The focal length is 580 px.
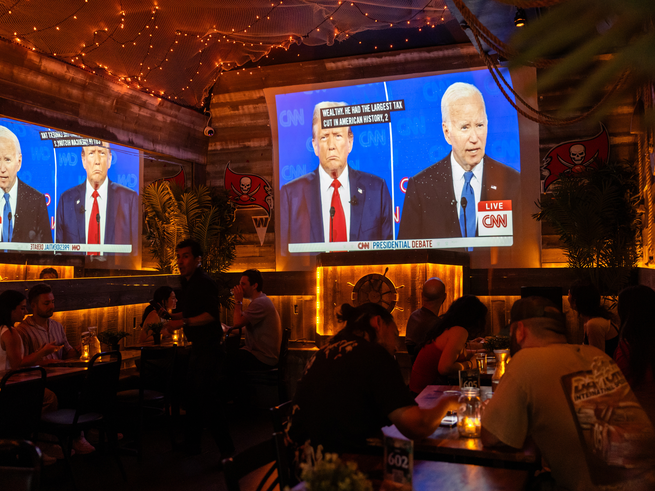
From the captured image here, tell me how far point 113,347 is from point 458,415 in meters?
3.76

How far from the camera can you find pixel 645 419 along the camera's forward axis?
1.97 m

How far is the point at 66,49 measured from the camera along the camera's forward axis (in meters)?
5.72

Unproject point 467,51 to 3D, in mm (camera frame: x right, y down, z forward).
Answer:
(1903, -2641, 7915)

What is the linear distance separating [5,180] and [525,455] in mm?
6047

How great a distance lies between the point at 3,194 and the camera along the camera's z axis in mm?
6178

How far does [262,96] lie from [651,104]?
349 inches

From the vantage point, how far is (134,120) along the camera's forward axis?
26.0 feet

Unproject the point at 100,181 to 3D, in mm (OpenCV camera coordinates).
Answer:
(-3163, -899, 7963)

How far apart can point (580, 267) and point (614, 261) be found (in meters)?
0.38

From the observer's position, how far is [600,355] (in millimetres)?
2110

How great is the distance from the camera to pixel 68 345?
5125 mm

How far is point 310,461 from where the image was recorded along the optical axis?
153 cm

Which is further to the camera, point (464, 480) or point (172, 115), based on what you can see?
point (172, 115)

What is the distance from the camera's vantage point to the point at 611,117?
2.44 feet

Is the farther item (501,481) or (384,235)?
(384,235)

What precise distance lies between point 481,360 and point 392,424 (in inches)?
66.9

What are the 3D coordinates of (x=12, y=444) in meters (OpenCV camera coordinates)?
(-1.20, 0.76, 2.16)

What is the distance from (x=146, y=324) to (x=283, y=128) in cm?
421

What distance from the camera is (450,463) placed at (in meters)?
2.22

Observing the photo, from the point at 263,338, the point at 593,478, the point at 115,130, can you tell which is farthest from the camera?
the point at 115,130

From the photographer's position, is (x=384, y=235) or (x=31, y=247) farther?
(x=384, y=235)

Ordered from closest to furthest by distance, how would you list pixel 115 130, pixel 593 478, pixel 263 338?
pixel 593 478 → pixel 263 338 → pixel 115 130
